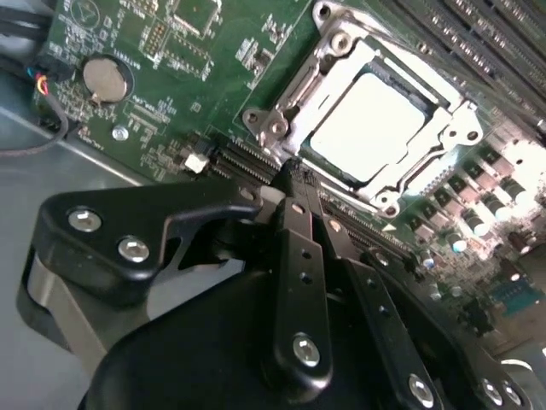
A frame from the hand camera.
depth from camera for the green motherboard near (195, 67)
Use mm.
155
